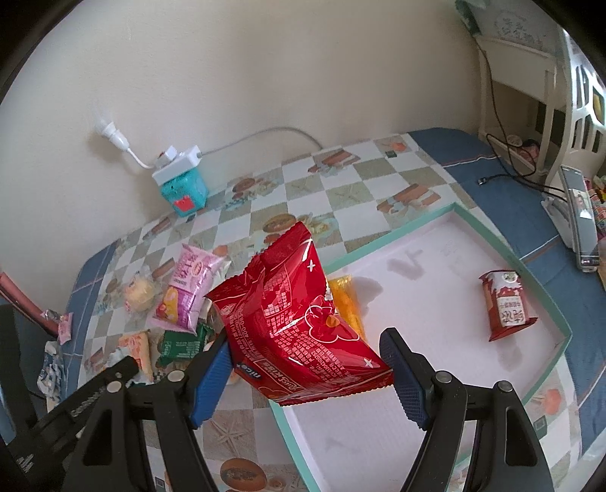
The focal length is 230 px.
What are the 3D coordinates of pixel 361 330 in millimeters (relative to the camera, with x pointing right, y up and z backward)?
(47, -55, -193)

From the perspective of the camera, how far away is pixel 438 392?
6.2cm

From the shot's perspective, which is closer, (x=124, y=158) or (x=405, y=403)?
(x=405, y=403)

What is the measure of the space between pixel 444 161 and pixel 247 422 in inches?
19.85

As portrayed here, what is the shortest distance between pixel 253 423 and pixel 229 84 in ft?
1.74

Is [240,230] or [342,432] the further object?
[240,230]

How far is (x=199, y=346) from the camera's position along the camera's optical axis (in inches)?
8.98

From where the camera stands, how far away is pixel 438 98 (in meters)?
0.38

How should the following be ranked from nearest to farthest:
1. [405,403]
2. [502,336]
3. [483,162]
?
1. [405,403]
2. [502,336]
3. [483,162]

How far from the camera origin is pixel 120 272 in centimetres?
42.0

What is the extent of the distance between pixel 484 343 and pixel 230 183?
1.764 ft

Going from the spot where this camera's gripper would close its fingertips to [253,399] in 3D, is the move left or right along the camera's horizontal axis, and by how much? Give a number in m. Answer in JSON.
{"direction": "left", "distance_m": 0.056}

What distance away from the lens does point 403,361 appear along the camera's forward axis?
80 millimetres

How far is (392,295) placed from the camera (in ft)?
0.77

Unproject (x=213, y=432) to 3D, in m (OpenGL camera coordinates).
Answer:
(-0.100, -0.177, -0.189)

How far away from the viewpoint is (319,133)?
44.1 cm

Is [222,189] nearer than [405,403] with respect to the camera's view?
No

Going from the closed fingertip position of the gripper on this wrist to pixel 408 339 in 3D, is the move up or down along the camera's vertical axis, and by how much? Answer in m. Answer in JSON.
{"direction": "down", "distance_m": 0.034}

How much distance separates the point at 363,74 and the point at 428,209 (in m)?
0.32

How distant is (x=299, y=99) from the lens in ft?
1.24

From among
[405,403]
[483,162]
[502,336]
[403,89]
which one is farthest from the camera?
[403,89]

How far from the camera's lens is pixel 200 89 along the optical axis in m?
0.32

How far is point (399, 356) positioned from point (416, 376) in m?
0.01

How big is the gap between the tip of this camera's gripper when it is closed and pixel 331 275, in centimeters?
12.9

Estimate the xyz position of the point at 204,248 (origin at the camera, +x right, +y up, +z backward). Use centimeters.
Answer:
(-17.3, 3.1, -36.8)

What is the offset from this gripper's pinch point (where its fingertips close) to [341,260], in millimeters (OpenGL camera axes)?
(36, 43, -119)

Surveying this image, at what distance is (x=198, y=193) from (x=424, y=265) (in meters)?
0.44
